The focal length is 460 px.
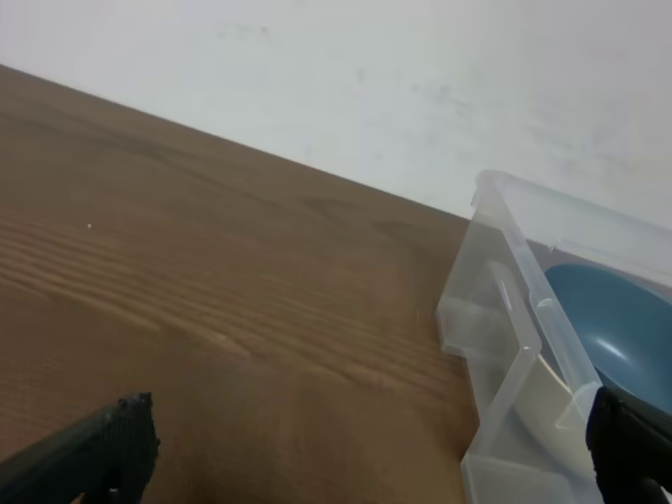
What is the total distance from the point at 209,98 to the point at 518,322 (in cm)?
48.2

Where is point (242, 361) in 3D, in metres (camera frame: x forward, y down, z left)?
(0.313, 0.075, 0.063)

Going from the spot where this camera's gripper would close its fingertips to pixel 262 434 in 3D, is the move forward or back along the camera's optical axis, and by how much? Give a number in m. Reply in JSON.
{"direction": "forward", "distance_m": 0.176}

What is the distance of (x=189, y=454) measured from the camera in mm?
250

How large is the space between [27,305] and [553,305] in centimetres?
31.5

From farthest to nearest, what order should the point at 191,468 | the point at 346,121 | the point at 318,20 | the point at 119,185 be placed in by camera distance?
the point at 346,121 > the point at 318,20 > the point at 119,185 > the point at 191,468

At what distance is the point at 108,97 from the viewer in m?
0.600

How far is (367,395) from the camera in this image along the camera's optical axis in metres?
0.318

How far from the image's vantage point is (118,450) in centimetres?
8.4

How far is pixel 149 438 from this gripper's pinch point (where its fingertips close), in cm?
4.4

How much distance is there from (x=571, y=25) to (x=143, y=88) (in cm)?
51.4

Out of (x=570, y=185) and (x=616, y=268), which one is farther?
(x=570, y=185)

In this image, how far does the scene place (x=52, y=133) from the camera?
488 millimetres

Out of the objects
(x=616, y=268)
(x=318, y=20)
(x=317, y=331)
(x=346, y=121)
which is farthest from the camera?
(x=346, y=121)

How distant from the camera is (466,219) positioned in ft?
2.039

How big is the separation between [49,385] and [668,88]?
0.652m

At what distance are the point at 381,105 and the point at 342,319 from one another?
0.298 m

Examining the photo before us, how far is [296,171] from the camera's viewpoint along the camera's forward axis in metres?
0.589

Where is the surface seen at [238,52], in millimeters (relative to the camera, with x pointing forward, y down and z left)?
(548, -238, 115)

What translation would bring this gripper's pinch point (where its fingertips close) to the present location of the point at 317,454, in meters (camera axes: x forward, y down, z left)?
(0.175, 0.086, 0.016)

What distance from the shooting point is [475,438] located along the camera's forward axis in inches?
11.22

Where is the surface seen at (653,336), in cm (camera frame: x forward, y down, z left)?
(35.2, 6.9, -25.8)

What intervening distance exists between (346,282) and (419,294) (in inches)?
2.94

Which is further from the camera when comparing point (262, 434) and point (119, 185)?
point (119, 185)

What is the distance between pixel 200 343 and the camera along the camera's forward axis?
315 millimetres

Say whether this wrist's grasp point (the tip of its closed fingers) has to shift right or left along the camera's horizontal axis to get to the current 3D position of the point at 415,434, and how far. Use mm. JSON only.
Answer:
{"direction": "right", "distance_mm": 49}

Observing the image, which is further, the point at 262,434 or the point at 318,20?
the point at 318,20
